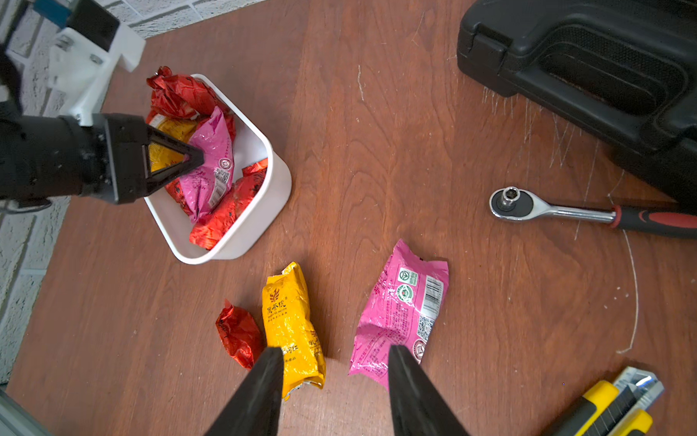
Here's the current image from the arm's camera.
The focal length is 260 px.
1. the camera and the point at x=442, y=209 more than 180 mm apart?
yep
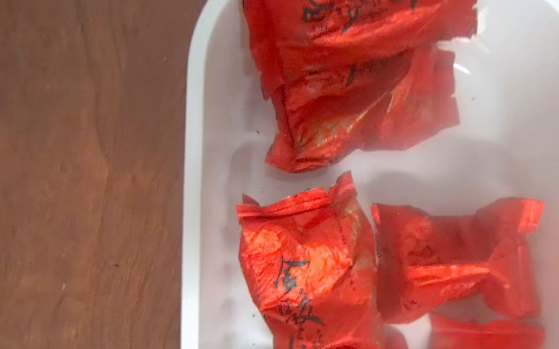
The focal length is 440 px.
2. the camera and the point at x=12, y=150 more than 440 mm apart?
nope
